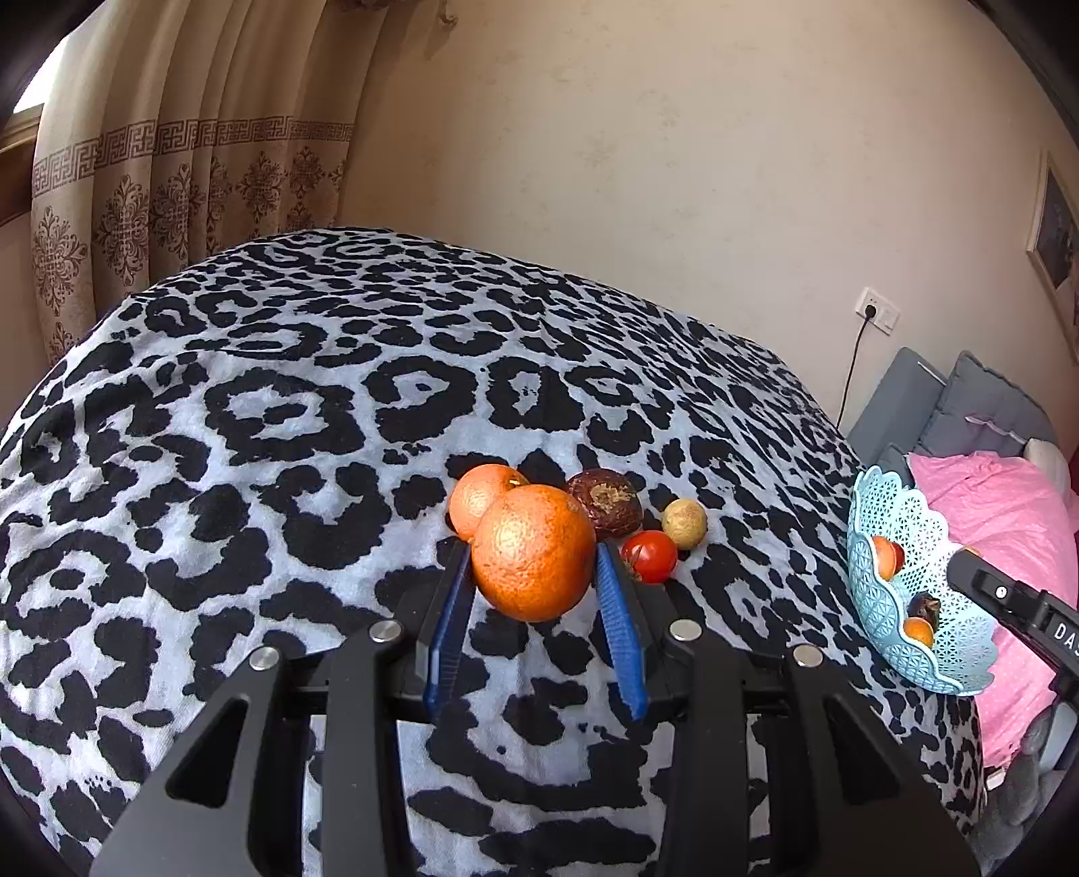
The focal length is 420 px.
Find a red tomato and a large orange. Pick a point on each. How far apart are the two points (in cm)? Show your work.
Red tomato: at (649, 552), depth ≈ 18.0 cm
Large orange: at (533, 546), depth ≈ 10.5 cm
Offset across the image ≈ 5.7 cm
Depth offset = 18.0 - 10.5 = 7.5 cm
Distance = √(offset across the image² + depth offset²) = √(5.7² + 7.5²) = 9.4 cm
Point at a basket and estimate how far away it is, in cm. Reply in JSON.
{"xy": [885, 510], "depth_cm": 27.1}
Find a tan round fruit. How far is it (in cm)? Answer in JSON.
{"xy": [683, 519], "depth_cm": 20.6}
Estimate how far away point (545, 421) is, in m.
0.259
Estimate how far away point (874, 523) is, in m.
0.269
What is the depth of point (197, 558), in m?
0.124
